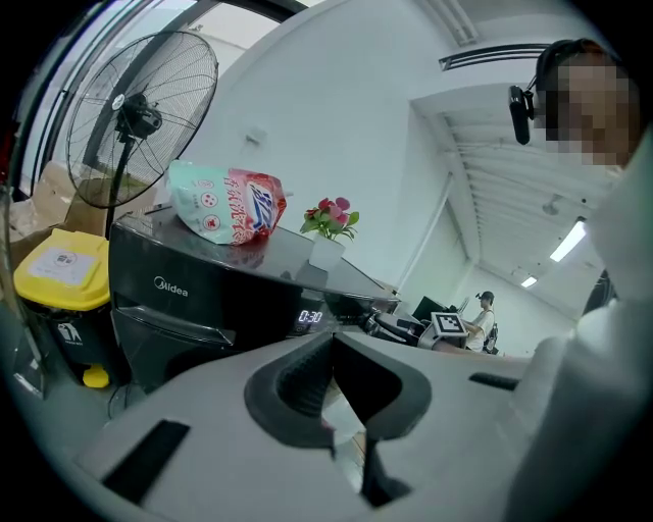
### Camera-to-point at 224,241 range, in millimeters?
Roughly 198 millimetres.

### Where along the depth axis is the point at 459,298, counting from the camera, in millimeters?
Roughly 4085 millimetres.

### Find how much deeper the point at 355,153 is than the point at 301,270 in this image. Measure in millimeters.
Roughly 699 millimetres.

### Which sits in front relative to the camera, the point at 406,138 or the point at 219,291?
The point at 219,291.

### Tell me how far into the scene the point at 416,295 sits, measured from the camera. Measure in millimeters.
Roughly 2664 millimetres.

### what is distance between the point at 355,153 and the point at 459,298
Measure in millimeters.
Roughly 5508 millimetres.

### How far apart, point to point, are the point at 224,241 and the point at 416,295, in millimeters?
Roughly 3137 millimetres.

### Q: distance between the point at 301,270 and the point at 406,138, in millimeters?
Roughly 1590 millimetres.

